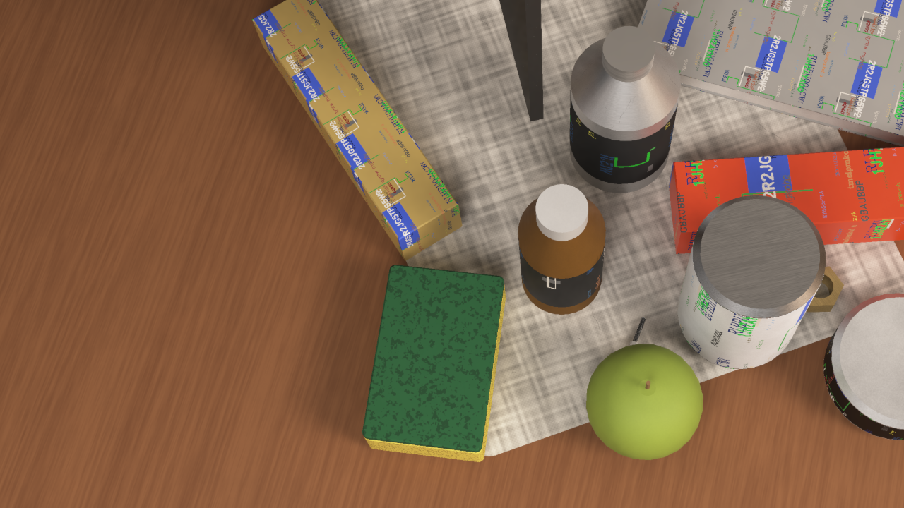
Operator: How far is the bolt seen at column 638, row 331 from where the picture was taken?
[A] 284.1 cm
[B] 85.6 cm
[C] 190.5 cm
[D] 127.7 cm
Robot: B
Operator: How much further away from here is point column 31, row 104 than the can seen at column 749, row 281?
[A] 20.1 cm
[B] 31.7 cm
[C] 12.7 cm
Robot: A
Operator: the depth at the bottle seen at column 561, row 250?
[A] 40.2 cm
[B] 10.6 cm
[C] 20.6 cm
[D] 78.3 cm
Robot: D
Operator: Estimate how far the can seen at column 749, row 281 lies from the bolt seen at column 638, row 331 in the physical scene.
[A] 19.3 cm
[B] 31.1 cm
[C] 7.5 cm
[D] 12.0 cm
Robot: D
